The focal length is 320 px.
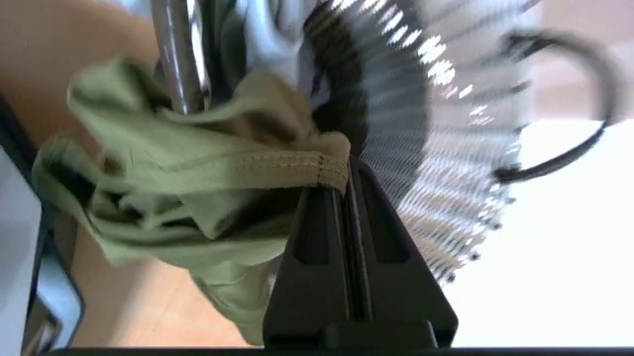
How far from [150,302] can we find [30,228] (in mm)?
330

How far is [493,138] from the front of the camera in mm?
359

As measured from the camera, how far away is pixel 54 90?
1.675 ft

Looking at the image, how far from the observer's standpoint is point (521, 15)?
30.3 centimetres

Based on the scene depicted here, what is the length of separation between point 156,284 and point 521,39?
26.89 inches

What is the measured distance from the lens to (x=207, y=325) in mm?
669

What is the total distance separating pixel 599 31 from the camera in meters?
0.576

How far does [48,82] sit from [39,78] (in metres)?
0.012

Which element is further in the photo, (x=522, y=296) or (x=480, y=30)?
(x=522, y=296)

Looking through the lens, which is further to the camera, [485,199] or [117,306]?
[117,306]

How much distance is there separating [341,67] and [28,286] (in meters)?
0.573

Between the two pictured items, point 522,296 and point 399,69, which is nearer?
point 399,69

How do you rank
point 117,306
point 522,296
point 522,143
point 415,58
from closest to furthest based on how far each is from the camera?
1. point 522,143
2. point 415,58
3. point 117,306
4. point 522,296

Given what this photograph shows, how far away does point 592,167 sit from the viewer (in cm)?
69.8

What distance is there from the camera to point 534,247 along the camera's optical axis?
749 millimetres

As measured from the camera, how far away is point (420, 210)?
418 millimetres

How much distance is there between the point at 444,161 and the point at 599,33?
452 mm

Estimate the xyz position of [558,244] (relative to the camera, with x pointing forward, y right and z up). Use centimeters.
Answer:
(71.2, 54.5, -14.6)

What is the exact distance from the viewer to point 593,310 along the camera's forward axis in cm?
62.4

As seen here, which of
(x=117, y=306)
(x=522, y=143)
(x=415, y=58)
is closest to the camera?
(x=522, y=143)

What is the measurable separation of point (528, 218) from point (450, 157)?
51.4 cm

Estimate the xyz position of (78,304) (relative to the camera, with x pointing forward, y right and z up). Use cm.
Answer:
(38.8, -28.8, -15.2)

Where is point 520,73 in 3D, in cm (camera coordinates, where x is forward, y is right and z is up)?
(32.1, 20.8, 10.7)
